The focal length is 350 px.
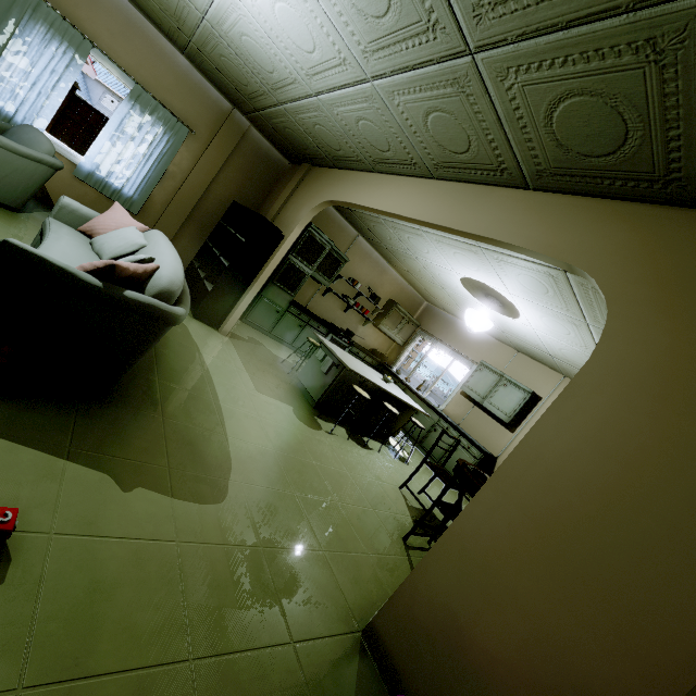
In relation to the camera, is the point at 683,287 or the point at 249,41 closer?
the point at 683,287

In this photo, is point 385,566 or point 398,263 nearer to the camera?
point 385,566

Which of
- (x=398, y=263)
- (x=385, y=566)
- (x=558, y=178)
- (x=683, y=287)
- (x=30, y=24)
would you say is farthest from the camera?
(x=398, y=263)

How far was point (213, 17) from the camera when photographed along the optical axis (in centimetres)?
331

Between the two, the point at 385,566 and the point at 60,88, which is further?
the point at 60,88

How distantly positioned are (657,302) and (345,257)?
5927 mm

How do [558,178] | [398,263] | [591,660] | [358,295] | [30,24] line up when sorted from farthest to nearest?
[358,295] > [398,263] > [30,24] > [558,178] > [591,660]

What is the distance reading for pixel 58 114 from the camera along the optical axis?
827cm

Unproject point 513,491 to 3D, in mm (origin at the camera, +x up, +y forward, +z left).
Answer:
(-711, 1729, -824)

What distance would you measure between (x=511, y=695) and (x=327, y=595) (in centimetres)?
97

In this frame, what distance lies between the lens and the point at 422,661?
1674 millimetres

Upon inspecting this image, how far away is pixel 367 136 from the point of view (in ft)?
11.0

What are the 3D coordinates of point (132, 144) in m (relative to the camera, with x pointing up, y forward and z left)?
(2.94, 5.02, 3.12)

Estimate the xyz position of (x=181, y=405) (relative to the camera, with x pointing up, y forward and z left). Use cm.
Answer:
(-44, 270, 129)

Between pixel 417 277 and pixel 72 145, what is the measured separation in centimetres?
917

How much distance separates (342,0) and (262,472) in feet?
10.2

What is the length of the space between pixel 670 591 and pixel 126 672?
6.24ft

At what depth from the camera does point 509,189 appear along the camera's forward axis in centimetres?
258

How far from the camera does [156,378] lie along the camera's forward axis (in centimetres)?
279

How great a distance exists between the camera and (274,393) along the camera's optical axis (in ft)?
14.2

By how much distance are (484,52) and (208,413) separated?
2.95 metres

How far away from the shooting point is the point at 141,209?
5449 mm

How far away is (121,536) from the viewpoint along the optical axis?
1.50 meters
